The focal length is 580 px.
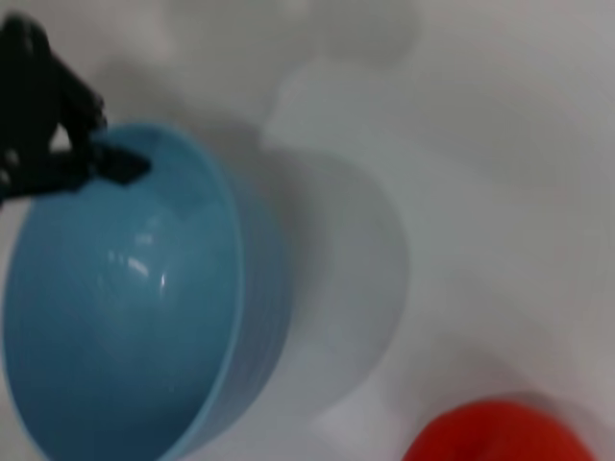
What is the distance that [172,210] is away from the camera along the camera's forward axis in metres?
0.297

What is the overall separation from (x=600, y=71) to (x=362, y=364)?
173 millimetres

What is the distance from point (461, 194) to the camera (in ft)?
0.900

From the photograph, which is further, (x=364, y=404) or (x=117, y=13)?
(x=117, y=13)

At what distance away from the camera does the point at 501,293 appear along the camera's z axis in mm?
256

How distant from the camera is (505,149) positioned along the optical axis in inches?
10.77

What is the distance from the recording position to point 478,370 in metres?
0.250

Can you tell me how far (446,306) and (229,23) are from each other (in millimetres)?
215

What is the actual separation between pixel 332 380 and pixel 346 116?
0.135 meters

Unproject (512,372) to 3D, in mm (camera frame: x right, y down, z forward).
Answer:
(83, 59, 246)

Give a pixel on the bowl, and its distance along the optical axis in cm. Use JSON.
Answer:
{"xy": [124, 307], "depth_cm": 30.0}

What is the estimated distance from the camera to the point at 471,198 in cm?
27.2

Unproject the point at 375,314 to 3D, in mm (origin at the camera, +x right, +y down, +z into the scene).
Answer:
(29, 39, 273)

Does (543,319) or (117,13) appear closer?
(543,319)

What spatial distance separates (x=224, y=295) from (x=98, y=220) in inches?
2.83

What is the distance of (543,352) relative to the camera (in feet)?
0.799

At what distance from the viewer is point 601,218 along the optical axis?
0.251 m
